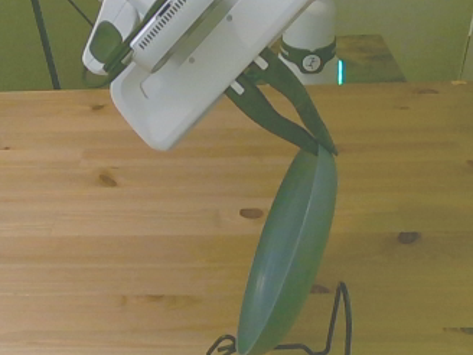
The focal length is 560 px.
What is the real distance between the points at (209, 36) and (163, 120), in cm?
7.9
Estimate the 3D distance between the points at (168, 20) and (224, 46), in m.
0.05
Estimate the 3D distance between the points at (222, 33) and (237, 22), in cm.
1.5
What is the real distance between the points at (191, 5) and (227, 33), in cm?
3.6
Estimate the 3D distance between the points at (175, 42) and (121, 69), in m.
0.05
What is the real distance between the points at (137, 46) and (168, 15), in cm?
3.6
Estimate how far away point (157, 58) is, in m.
0.46
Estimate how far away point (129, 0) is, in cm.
42.9
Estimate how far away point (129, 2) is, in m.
0.43
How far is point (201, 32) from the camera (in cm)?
44.7
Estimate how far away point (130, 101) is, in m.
0.46
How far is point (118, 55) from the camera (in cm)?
45.2
